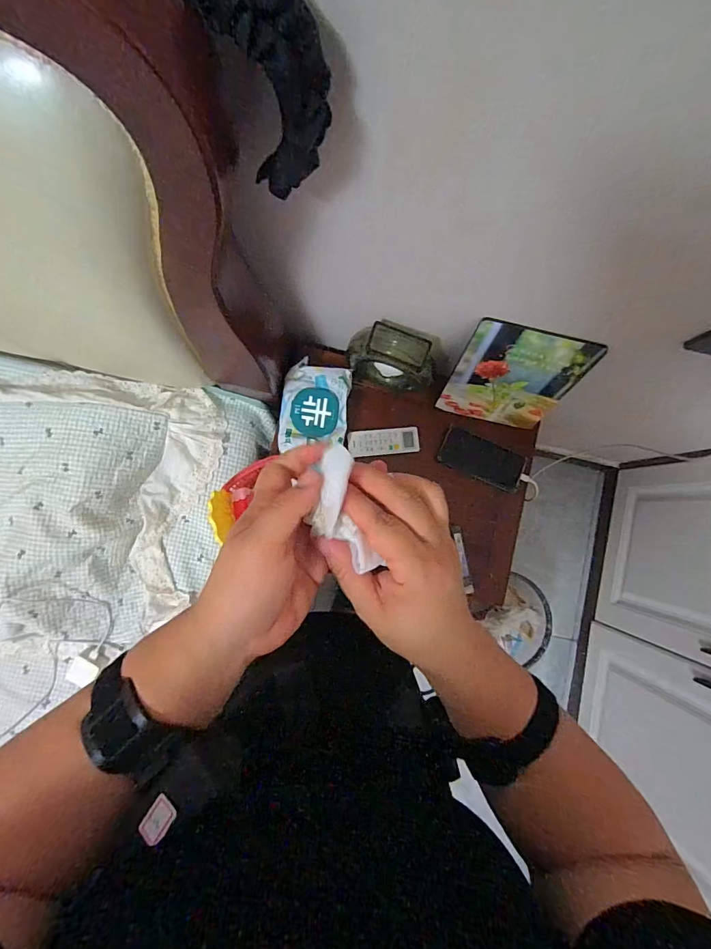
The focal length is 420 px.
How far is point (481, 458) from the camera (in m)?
0.831
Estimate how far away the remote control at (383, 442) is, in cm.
80.8
